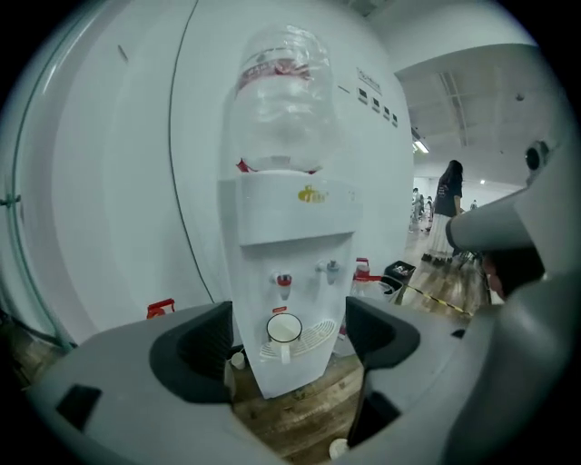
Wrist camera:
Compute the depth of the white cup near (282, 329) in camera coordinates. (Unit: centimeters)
27 centimeters.

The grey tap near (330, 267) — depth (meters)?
The depth is 0.27 meters.

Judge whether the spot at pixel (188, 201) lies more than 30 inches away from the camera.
No

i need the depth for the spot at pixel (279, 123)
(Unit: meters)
Looks like 0.22 meters.

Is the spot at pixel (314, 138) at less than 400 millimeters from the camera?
Yes

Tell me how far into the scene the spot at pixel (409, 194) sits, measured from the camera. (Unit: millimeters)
Estimated at 982 millimeters.

